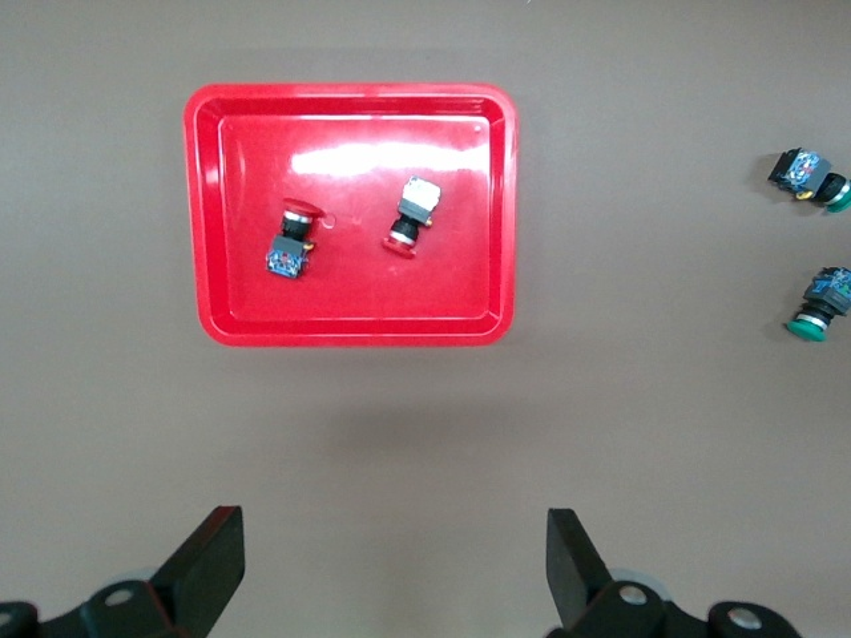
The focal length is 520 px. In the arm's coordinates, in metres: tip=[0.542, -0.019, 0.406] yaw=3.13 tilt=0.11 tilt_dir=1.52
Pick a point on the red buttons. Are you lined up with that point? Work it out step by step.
Red buttons: pixel (291, 243)
Where the gripper would land: (421, 306)
Error right in the image ≈ -0.130 m
Error up in the image ≈ 0.073 m
Image right, in the arm's axes = (cos(yaw), sin(yaw)) = (cos(3.13), sin(3.13)) = (-1.000, 0.012)
Image up, in the arm's axes = (-sin(yaw), cos(yaw)) = (-0.012, -1.000)
Move = error right × image right + error up × image up = -0.130 × (-1.000, 0.012) + 0.073 × (-0.012, -1.000) = (0.129, -0.075) m
Goal = tip + move = (0.542, -0.019) + (0.129, -0.075) = (0.671, -0.094) m
Length of the move = √(0.129² + (-0.075)²) = 0.149 m
Lined up (within 0.02 m)? 0.149 ≥ 0.02, so no
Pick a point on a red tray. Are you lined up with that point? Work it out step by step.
Red tray: pixel (354, 95)
Where the gripper would land: (421, 306)
Error right in the image ≈ -0.060 m
Error up in the image ≈ 0.215 m
Image right, in the arm's axes = (cos(yaw), sin(yaw)) = (cos(3.13), sin(3.13)) = (-1.000, 0.012)
Image up, in the arm's axes = (-sin(yaw), cos(yaw)) = (-0.012, -1.000)
Move = error right × image right + error up × image up = -0.060 × (-1.000, 0.012) + 0.215 × (-0.012, -1.000) = (0.057, -0.216) m
Goal = tip + move = (0.542, -0.019) + (0.057, -0.216) = (0.599, -0.235) m
Length of the move = √(0.057² + (-0.216)²) = 0.223 m
Lined up (within 0.02 m)? 0.223 ≥ 0.02, so no
